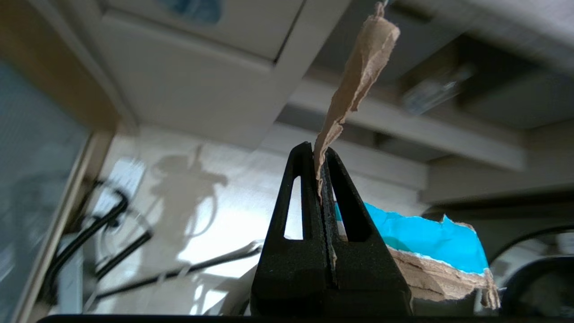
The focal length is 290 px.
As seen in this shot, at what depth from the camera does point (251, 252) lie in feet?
3.400

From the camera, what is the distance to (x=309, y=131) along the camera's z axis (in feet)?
3.673
